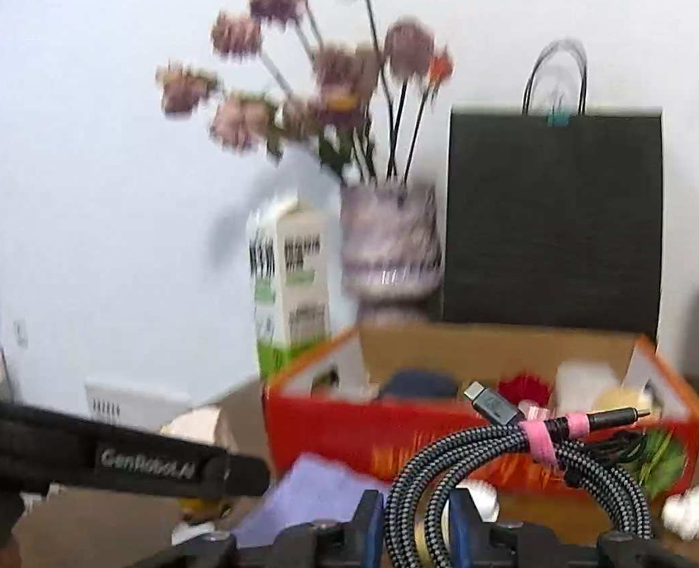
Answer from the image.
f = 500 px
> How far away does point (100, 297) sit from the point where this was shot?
Around 1.110 metres.
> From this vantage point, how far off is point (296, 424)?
Looks like 0.370 metres.
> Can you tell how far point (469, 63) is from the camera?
Around 0.648 metres.
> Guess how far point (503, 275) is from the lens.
Point (503, 275) sits about 0.565 metres away.
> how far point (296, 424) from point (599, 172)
~0.412 metres
